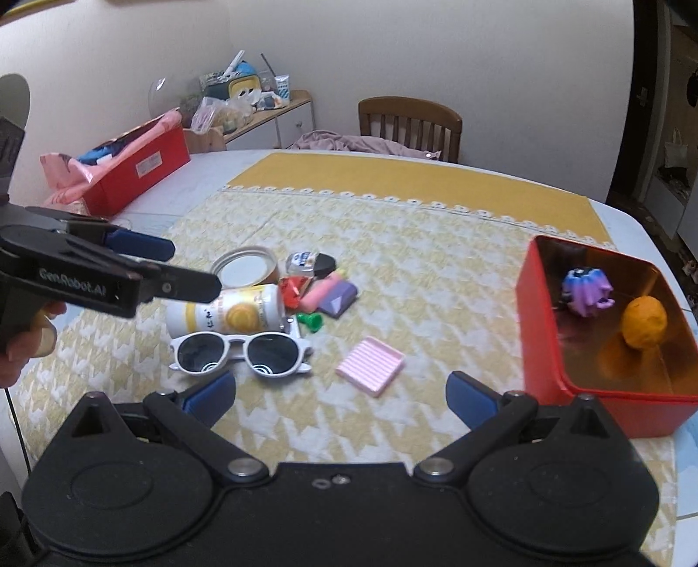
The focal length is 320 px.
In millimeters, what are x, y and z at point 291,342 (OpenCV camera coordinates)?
(-43, 37, 268)

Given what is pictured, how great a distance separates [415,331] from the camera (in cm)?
28.7

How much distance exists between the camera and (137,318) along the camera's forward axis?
1.057ft

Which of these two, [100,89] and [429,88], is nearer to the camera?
[100,89]

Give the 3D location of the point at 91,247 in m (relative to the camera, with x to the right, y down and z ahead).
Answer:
(-0.125, -0.026, 0.125)

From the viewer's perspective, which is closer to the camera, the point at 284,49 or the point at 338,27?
the point at 338,27

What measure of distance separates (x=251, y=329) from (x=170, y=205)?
1.408ft

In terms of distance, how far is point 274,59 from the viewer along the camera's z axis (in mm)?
1061

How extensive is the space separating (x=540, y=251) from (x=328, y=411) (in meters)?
0.257

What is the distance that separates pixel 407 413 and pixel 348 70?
4.123ft

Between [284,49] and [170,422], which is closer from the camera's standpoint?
[170,422]

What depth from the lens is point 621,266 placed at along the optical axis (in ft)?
0.855

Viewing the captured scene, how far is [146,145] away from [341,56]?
842 mm

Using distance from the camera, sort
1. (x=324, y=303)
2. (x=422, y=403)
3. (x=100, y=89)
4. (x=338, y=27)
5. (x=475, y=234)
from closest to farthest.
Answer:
(x=422, y=403)
(x=324, y=303)
(x=475, y=234)
(x=100, y=89)
(x=338, y=27)

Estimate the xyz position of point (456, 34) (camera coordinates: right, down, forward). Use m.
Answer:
(0.401, -0.932, 0.811)

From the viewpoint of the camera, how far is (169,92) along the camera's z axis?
30.88 inches

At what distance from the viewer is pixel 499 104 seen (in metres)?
0.939

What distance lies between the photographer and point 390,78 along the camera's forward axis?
101.2 centimetres

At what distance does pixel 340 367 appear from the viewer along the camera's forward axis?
0.260 meters

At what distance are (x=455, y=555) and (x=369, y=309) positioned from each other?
0.276 meters

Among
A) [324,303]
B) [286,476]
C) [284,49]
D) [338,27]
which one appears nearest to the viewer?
[286,476]

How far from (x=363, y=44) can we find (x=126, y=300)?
1272 mm

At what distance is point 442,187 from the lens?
488 mm
